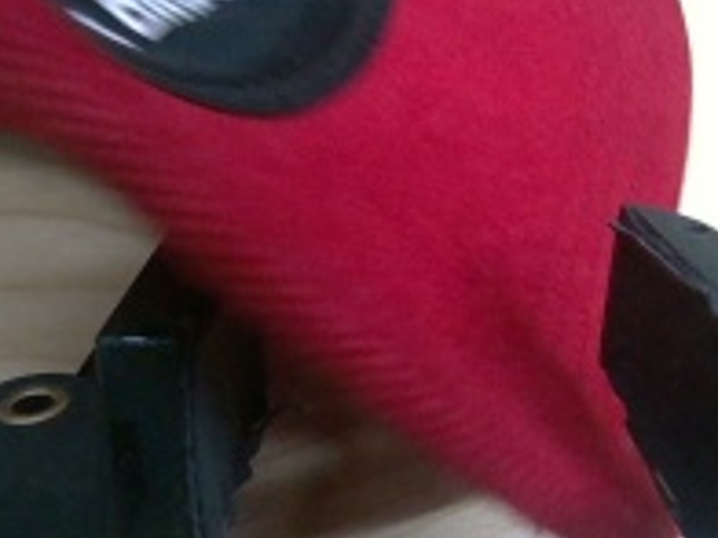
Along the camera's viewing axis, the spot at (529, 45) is 16.9 cm out.
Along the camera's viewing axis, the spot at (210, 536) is 8.1 cm out.
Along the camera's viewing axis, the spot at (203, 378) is 7.7 cm out.
